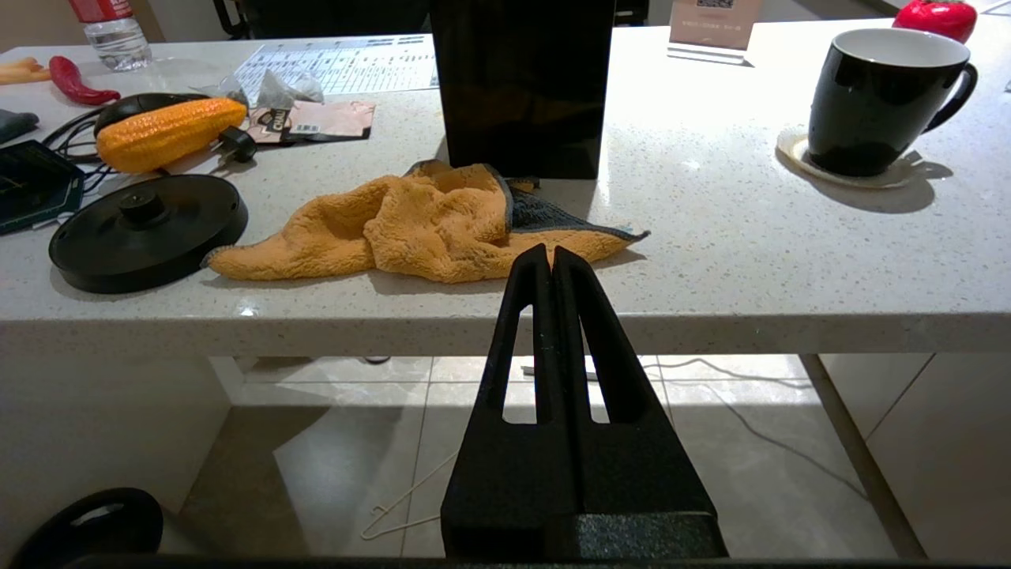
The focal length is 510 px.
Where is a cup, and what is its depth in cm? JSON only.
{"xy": [877, 103], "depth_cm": 38.7}
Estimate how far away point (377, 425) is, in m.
1.353
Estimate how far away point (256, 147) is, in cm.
49.7
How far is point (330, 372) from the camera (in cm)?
147.4
